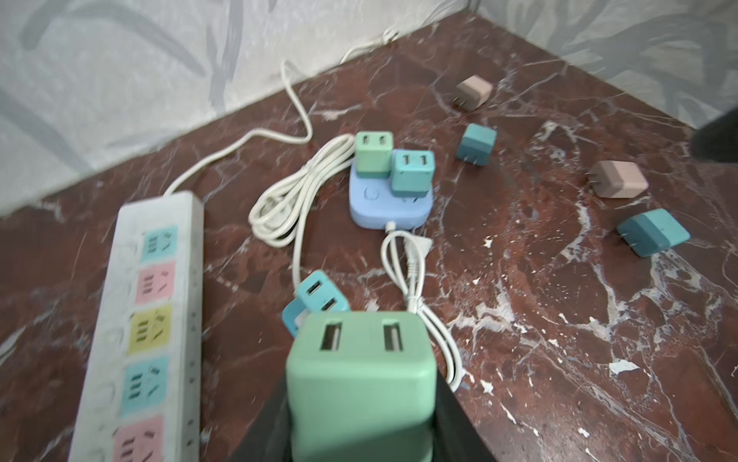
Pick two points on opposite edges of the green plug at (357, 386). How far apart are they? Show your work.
Real span ~ 3.9 cm
Opposite edges: (287, 386), (435, 386)
Span in the image = 435 - 287 = 148 px
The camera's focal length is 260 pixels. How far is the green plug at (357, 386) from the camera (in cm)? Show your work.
Distance = focal length * real span / span in the image = 260 * 3.9 / 148 = 6.9 cm
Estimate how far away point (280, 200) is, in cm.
29.9
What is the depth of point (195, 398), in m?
0.225
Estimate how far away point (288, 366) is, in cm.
6.9
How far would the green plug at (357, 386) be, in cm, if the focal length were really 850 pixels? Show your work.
Distance = focal length * real span / span in the image = 850 * 3.9 / 148 = 22.4 cm
